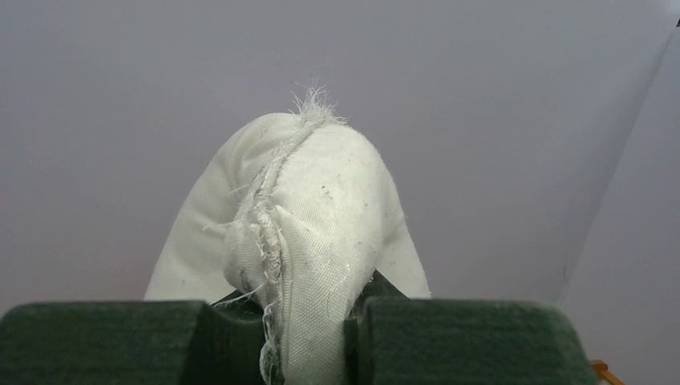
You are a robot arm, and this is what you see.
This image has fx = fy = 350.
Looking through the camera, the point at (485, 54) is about 506 mm away.
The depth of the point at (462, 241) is 619 mm.
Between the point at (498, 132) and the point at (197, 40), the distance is 459 mm.
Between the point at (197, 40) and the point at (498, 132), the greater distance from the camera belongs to the point at (498, 132).
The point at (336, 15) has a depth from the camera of 415 mm.
